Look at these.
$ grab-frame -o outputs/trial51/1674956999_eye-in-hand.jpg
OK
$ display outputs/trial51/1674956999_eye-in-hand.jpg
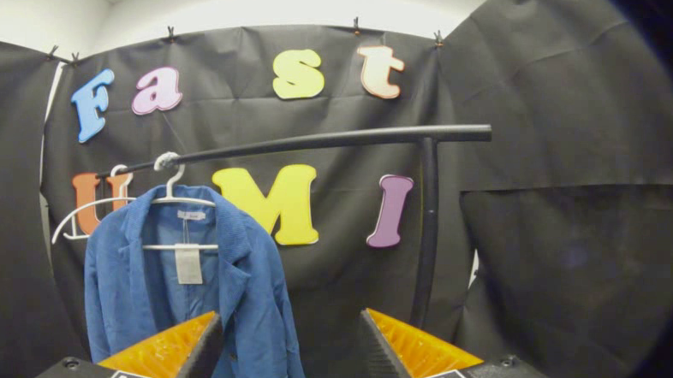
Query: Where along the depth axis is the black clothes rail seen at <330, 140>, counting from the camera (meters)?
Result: It's about 0.323 metres away.
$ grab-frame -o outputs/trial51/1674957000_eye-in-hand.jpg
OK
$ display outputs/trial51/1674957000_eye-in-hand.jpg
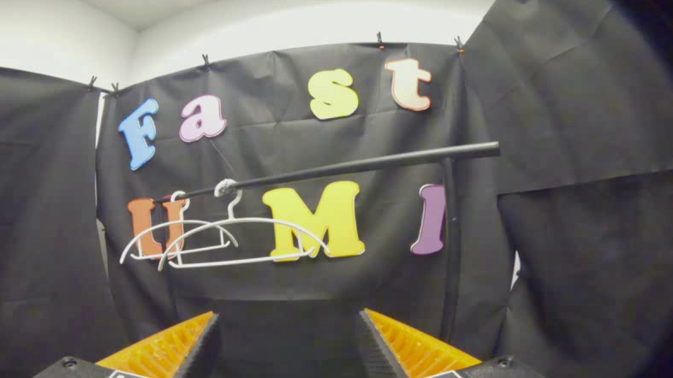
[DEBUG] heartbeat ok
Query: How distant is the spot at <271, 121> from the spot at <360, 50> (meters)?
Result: Around 0.560 metres.
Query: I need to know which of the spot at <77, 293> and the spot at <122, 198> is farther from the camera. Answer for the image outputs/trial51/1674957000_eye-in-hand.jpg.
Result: The spot at <122, 198> is further away.
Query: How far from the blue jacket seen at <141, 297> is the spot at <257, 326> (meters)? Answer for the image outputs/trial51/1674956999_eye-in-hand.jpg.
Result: I get 0.230 metres.
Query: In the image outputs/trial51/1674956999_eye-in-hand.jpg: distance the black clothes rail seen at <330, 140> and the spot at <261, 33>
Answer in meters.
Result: I'd say 0.981 metres.
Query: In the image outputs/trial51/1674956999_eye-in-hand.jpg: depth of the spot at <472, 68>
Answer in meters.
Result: Somewhere near 0.884 metres.
